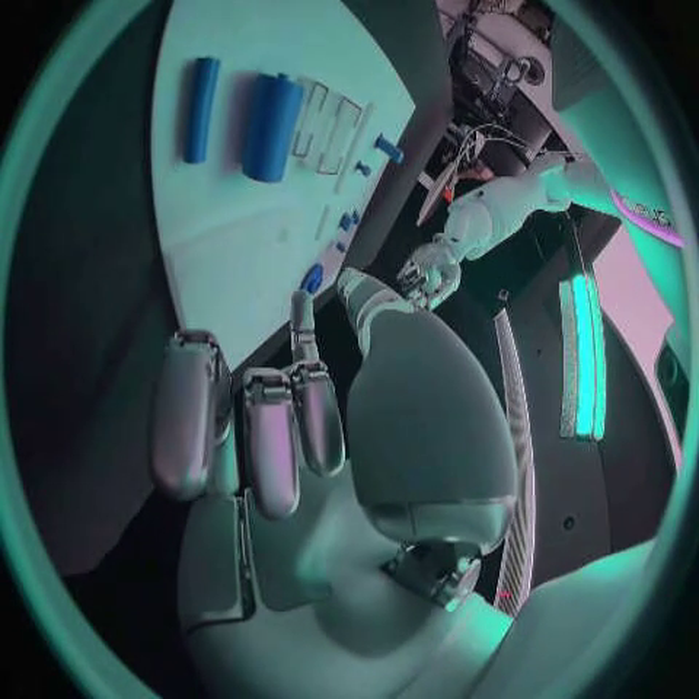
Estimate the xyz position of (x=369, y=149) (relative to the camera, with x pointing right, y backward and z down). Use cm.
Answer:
(3.6, -22.7, -23.0)

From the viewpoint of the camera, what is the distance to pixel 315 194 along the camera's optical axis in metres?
0.21

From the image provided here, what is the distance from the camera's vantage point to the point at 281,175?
0.393ft

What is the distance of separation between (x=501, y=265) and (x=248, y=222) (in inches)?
138.14

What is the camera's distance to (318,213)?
0.25 meters

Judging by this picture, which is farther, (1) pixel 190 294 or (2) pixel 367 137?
(2) pixel 367 137

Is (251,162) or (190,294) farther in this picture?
(190,294)

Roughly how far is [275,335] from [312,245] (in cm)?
17.1

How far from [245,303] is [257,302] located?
2.4 cm

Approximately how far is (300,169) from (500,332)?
11.650 ft

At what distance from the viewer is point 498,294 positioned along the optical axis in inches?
103.28

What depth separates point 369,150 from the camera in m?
0.23

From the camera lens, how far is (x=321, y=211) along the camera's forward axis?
0.25 meters

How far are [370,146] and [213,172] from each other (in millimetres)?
225

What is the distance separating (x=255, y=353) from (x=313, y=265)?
169mm

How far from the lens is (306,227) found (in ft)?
0.81

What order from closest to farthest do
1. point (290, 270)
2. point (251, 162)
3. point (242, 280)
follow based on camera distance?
point (251, 162), point (242, 280), point (290, 270)

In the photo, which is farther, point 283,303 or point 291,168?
point 283,303

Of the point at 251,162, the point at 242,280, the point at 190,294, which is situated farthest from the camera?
the point at 242,280

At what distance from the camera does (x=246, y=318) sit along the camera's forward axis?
0.25 meters

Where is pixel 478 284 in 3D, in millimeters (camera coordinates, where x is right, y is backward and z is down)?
(2201, -2723, -839)

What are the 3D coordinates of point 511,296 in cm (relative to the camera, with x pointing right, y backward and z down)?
(275.1, -249.2, -68.6)

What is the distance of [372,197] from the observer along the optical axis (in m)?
0.37
